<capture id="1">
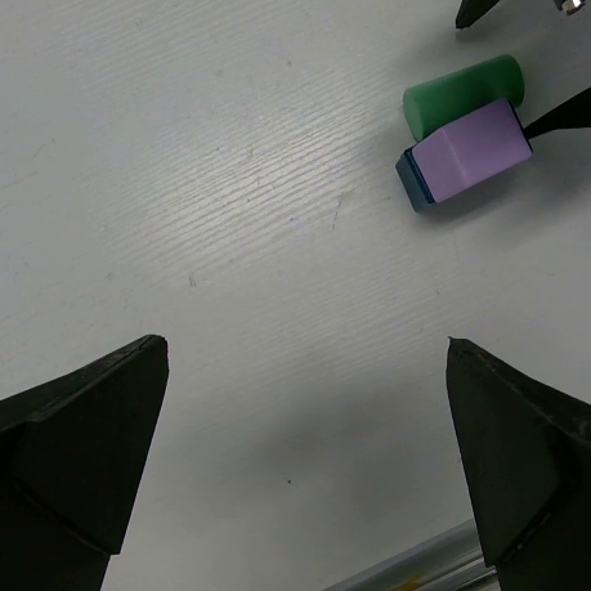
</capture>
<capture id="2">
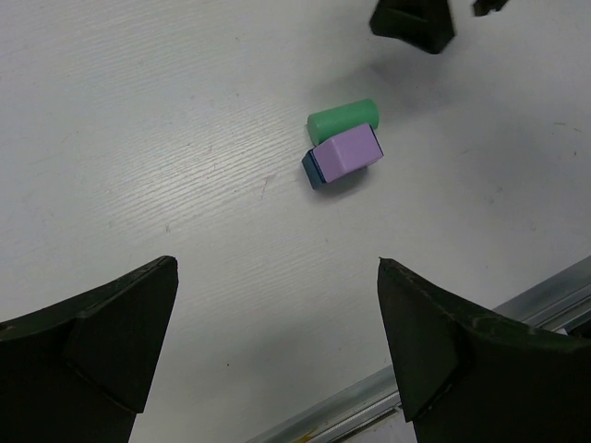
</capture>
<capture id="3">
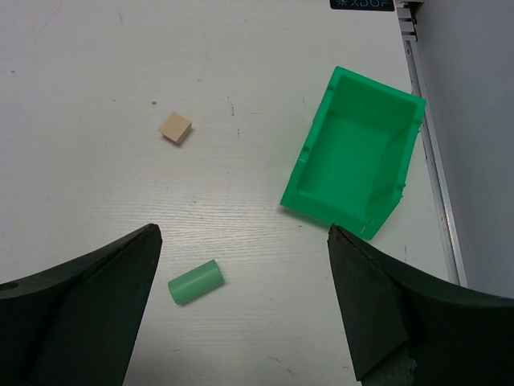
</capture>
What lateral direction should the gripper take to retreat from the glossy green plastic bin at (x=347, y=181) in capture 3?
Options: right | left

left

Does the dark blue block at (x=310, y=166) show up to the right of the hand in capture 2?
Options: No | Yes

Yes

